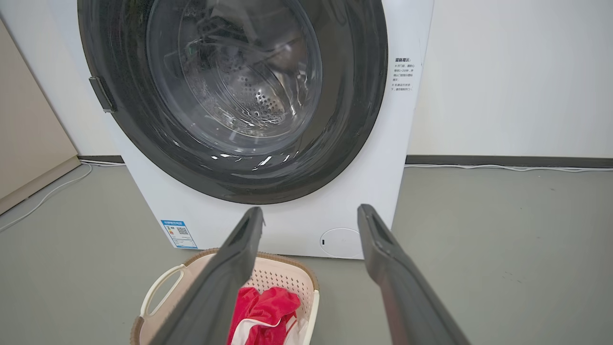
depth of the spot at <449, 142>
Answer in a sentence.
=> I'd say 33.8 inches.
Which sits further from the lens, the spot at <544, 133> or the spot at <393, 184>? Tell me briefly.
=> Farther: the spot at <544, 133>
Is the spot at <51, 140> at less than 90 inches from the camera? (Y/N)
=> Y.
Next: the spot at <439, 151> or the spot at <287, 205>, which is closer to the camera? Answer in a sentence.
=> The spot at <287, 205> is closer.
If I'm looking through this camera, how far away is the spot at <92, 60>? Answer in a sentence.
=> The camera is 15.7 inches from the spot at <92, 60>.
